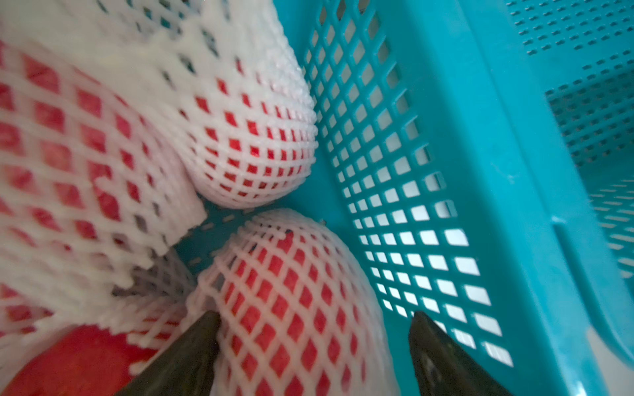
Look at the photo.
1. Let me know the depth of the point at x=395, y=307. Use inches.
Approximately 5.8 inches.
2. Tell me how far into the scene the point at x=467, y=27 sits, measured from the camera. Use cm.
Approximately 7.3 centimeters.
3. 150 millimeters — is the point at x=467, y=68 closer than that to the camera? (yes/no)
Yes.
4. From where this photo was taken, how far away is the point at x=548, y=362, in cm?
Approximately 6.7 centimeters.
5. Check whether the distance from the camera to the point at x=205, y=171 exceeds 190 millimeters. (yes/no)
No.
